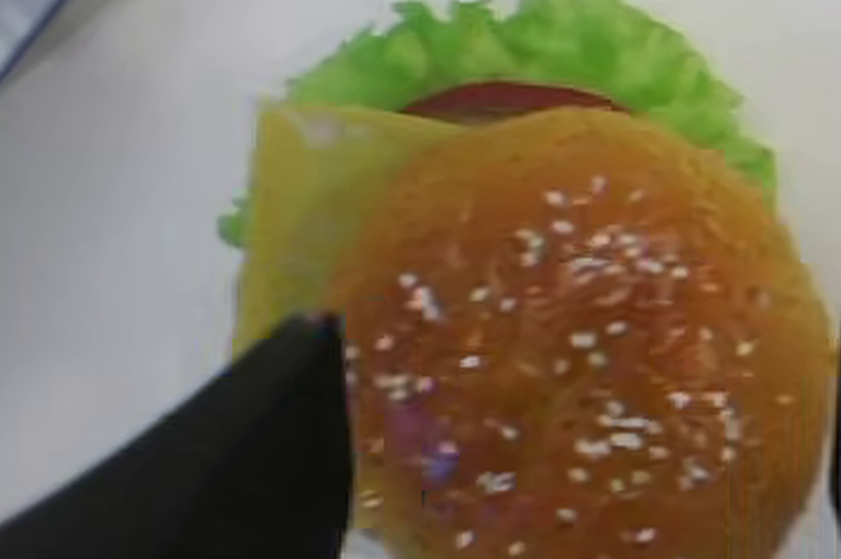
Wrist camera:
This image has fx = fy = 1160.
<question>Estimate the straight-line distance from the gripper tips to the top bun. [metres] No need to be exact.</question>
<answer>0.06 metres</answer>
